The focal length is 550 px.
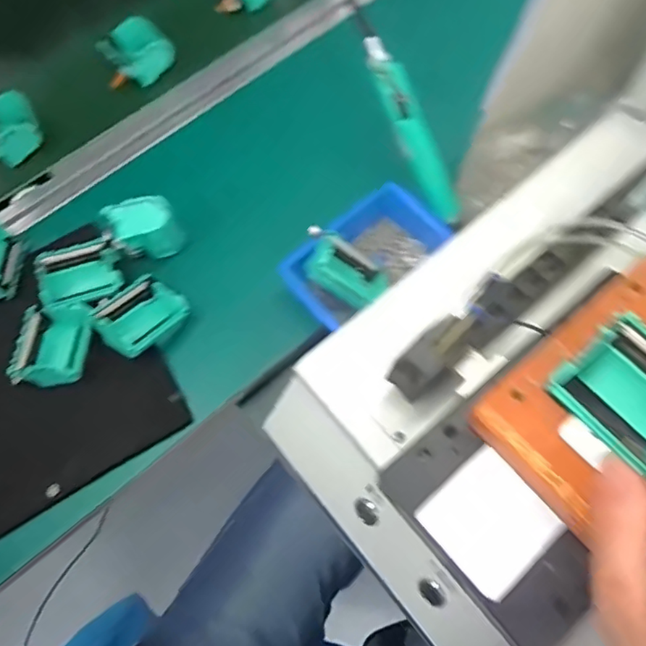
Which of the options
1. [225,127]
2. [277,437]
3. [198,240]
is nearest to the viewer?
[277,437]

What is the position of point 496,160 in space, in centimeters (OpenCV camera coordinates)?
(17.2, -16.1, 54.8)

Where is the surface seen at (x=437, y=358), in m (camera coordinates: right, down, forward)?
(0.072, 0.022, 0.345)

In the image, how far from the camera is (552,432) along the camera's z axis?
0.290m

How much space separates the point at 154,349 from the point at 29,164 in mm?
302

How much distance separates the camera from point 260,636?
0.524 meters

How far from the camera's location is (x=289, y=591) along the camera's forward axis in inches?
21.13

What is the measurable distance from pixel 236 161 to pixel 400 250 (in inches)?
8.85

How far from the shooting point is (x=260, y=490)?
1.905ft

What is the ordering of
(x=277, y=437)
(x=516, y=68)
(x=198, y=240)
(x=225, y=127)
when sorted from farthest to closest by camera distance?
(x=225, y=127) → (x=198, y=240) → (x=516, y=68) → (x=277, y=437)

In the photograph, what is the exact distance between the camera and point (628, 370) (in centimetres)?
30.3

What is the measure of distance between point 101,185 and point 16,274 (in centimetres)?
13.7

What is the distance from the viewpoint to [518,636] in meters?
0.276

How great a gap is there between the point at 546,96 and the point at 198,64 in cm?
40.7

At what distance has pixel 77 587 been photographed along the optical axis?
0.798 meters

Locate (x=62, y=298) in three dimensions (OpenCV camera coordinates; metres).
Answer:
(-0.247, -0.024, 0.526)

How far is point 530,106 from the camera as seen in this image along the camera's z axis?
0.560 metres

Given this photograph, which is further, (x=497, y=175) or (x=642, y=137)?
(x=497, y=175)

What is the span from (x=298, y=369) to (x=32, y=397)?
0.269 m

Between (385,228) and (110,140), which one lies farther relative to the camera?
(110,140)

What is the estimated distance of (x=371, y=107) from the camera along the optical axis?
643mm

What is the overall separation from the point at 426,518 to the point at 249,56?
1.959ft
